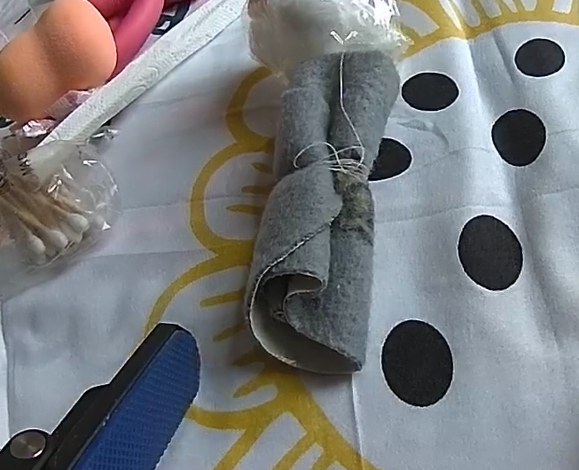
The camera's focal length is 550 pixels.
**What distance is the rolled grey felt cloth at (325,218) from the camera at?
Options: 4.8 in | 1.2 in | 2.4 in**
4.8 in

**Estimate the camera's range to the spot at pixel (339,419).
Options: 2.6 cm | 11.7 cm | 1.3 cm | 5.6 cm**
11.7 cm

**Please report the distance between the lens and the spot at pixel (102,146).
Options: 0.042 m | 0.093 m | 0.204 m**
0.204 m

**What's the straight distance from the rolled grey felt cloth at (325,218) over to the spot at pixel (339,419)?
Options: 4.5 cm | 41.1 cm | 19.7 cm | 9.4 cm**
4.5 cm

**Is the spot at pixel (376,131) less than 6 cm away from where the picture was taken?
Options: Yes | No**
No

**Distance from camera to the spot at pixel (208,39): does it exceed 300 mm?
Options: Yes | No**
No

